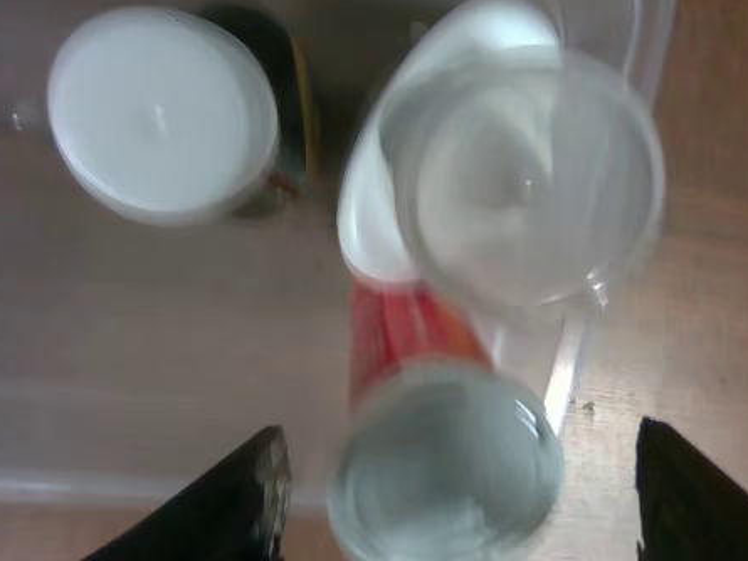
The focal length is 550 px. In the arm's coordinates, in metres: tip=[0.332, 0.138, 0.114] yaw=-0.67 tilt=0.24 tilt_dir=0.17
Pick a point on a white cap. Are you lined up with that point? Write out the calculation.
White cap: pixel (162, 99)
Spot straight below the gripper: (441, 456)
Offset right in the image ≈ -0.041 m
Offset up in the image ≈ 0.060 m
Image right, in the arm's axes = (cos(yaw), sin(yaw)) = (cos(-0.67), sin(-0.67)) = (0.784, -0.621)
Image up, in the arm's axes = (-sin(yaw), cos(yaw)) = (0.621, 0.784)
Move = offset right · image right + offset up · image up = -0.041 · (0.784, -0.621) + 0.060 · (0.621, 0.784) = (0.005, 0.073) m
Goal = tip + move = (0.332, 0.138) + (0.005, 0.073) = (0.337, 0.211) m
Distance to move = √(0.005² + 0.073²) = 0.073 m
Lined up (within 0.02 m)? 0.073 ≥ 0.02, so no
